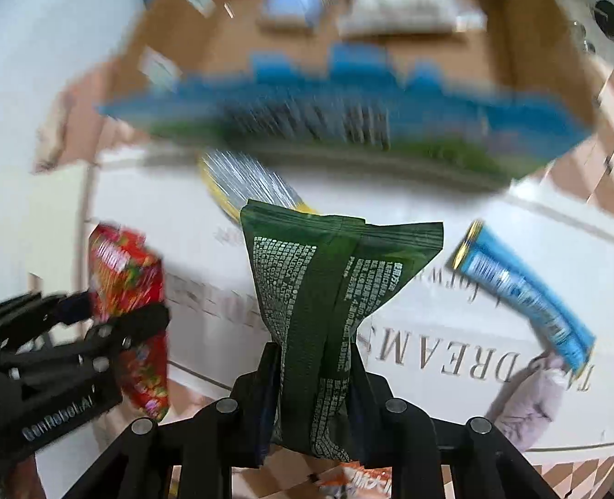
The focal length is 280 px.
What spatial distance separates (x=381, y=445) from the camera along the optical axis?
0.056 metres

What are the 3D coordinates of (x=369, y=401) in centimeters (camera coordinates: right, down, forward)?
(1.9, 4.5, 7.4)

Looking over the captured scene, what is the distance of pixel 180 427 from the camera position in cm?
6.1

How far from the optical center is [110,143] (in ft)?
0.858

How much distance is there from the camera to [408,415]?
6.3 cm

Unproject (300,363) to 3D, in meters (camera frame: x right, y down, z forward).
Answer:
(-0.002, 0.039, 0.091)

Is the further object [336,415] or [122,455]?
[336,415]

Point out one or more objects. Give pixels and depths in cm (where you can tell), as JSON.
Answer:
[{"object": "dark green packet", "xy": [325, 298], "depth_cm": 9.1}, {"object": "pale lilac cloth", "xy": [528, 408]}, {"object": "blue packet", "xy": [523, 293]}]

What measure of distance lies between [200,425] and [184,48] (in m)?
0.276

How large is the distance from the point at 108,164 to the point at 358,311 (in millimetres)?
322

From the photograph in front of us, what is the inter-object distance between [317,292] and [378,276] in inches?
0.81

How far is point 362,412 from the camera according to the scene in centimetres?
7.0

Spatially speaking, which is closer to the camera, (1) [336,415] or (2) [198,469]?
(2) [198,469]

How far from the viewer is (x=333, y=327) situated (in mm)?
90

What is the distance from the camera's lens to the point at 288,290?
0.312 ft

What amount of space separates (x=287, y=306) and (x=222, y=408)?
40mm

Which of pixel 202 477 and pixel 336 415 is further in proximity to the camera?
pixel 336 415

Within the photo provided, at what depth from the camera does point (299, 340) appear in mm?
92
